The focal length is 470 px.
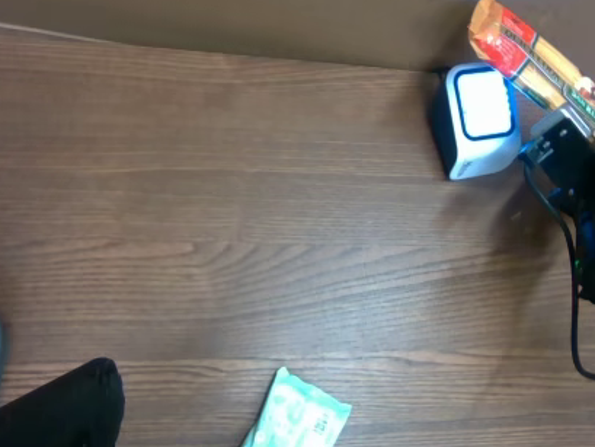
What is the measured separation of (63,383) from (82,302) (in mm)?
468

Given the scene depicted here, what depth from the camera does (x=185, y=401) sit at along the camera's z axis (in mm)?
487

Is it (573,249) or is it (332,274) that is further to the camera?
(332,274)

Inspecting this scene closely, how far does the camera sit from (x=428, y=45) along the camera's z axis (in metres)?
0.600

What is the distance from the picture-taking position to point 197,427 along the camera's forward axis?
479 millimetres

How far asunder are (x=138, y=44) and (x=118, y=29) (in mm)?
27

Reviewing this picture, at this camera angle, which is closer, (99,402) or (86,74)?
(99,402)

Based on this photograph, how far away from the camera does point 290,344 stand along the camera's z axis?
0.510m

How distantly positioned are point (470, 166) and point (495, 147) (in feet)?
0.126

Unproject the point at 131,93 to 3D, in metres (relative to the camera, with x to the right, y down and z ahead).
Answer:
(-0.196, -0.155, 0.596)

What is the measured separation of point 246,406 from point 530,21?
55.5 centimetres

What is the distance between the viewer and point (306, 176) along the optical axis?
0.576 m

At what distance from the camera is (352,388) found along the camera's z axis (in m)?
0.498

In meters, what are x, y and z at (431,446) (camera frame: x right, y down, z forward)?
(0.141, 0.234, 0.483)

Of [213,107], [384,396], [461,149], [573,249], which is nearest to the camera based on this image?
[573,249]

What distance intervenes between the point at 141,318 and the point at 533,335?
43.8cm

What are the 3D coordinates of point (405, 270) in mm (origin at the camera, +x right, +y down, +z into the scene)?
(127, 55, 545)

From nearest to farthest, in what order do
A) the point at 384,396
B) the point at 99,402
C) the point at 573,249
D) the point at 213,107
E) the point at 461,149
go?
the point at 99,402, the point at 573,249, the point at 384,396, the point at 461,149, the point at 213,107

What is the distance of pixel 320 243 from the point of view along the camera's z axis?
0.549m

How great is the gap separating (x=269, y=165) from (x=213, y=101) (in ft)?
0.360

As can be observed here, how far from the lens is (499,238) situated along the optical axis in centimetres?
56.7

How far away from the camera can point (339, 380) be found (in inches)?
19.67

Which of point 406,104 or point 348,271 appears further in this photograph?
point 406,104
